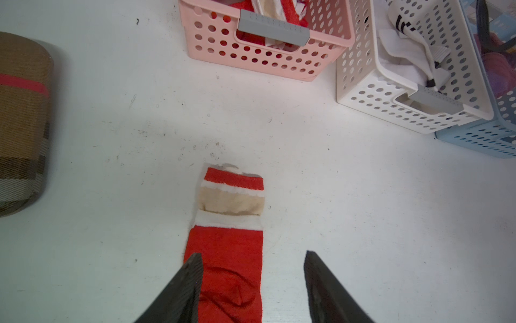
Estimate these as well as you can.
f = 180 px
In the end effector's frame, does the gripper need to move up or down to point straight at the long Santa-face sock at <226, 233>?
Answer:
down
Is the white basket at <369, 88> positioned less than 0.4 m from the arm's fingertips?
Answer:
yes
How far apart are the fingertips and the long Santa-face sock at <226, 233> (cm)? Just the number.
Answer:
10.8
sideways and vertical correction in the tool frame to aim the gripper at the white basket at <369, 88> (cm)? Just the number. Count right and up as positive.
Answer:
16.0, 5.7
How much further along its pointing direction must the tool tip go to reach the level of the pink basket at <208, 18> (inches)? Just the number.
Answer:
6.7
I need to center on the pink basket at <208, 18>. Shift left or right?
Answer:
left
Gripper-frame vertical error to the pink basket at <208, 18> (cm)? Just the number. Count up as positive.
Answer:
12.5
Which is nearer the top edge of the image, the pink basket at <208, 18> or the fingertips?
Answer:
the pink basket at <208, 18>
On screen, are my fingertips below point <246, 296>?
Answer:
no
